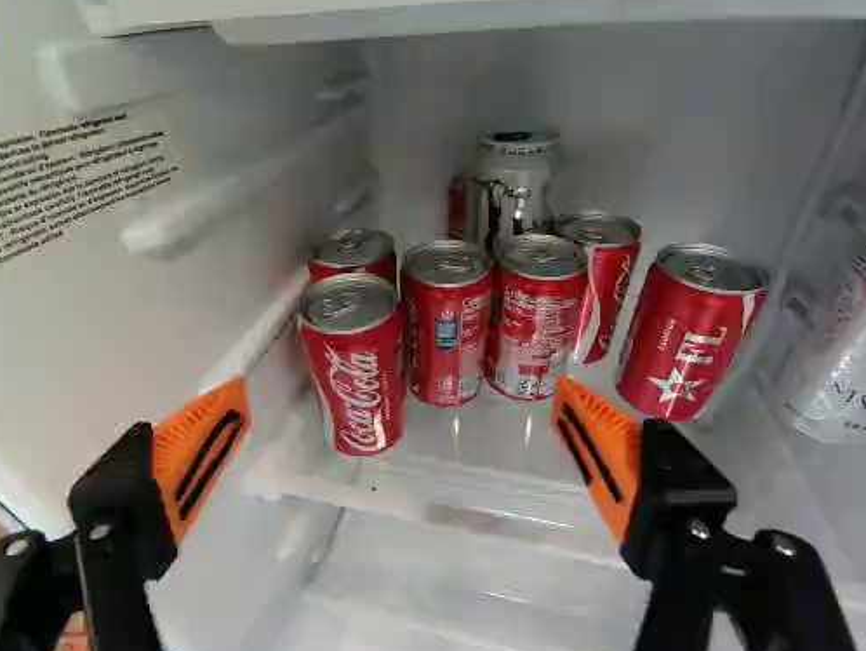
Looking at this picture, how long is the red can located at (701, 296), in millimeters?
110
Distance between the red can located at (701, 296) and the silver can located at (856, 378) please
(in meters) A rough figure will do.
0.10
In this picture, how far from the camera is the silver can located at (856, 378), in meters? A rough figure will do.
0.22
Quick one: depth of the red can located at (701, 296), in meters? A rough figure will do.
0.22
